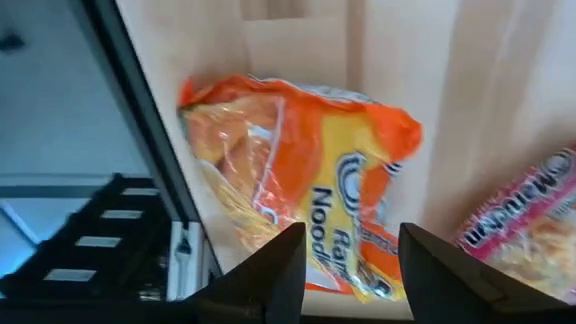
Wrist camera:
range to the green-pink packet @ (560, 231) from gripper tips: 4.6 inches
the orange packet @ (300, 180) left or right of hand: Left
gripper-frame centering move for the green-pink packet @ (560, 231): 4.1 inches to the right and 0.9 inches down
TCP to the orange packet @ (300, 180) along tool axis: 1.3 inches
